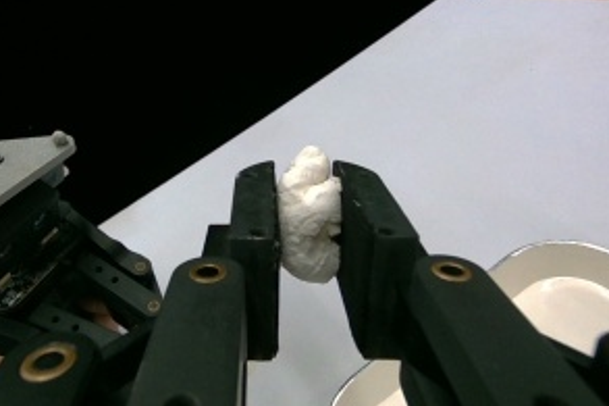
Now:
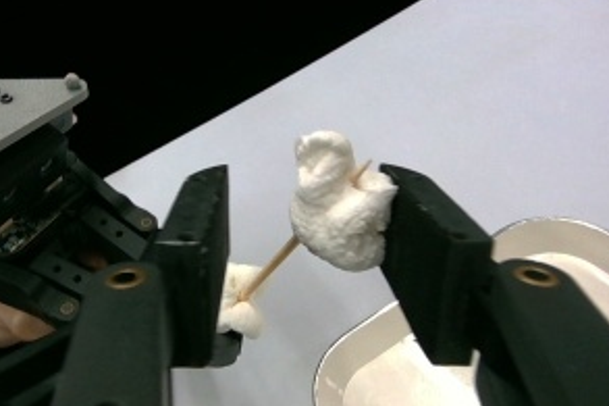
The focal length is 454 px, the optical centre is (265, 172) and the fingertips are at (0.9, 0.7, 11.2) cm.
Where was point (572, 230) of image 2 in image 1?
[579, 252]
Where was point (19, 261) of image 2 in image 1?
[18, 314]
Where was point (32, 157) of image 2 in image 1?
[25, 212]
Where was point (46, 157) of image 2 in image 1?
[39, 211]
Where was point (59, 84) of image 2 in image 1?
[47, 141]
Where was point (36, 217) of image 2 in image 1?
[33, 270]
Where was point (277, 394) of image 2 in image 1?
out of view
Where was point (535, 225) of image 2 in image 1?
[541, 250]
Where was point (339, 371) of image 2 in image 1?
out of view
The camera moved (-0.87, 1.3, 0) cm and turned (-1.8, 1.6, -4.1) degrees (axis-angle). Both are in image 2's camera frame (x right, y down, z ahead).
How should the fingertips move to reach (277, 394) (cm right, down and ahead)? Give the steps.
Match in image 1: out of view, so can't triangulate
Estimated depth ≈ 22.1 cm
Right of the camera = (x - centre x) × depth / focal length = (277 - 265) × 22.1 / 454 = 0.6 cm
Down from the camera = (y - centre y) × depth / focal length = (394 - 172) × 22.1 / 454 = 10.8 cm
Offset = (right, down, depth) - fingertips = (0.6, 10.8, 22.1) - (0.9, 0.7, 11.2) = (-0.3, 10.1, 10.9) cm
Would the fingertips close on that exact spot? no
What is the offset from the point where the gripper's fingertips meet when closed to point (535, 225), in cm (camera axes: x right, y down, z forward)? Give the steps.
Match in image 1: (541, 250)
Lens distortion: small
Without the rotation = (541, 250) rotated by (1.8, -1.6, 4.1) degrees = (517, 253)
Disparity in y = 253 - 225 = 28 px
Pixels from centre = 253 - 172 = 81 px
Depth = (focal length × move down - pixels from centre × move ahead) / disparity = (454 × 1.3 - 81 × 0) / 28 = (590.2 - 0) / 28 = 590.2 / 28 = 21.1 cm
Right of the camera ≈ 12.7 cm
Down from the camera ≈ 2.5 cm
Offset = (right, down, depth) - fingertips = (12.7, 2.5, 21.1) - (0.9, 0.7, 11.2) = (11.8, 1.8, 9.9) cm
Would the fingertips close on that exact spot? no
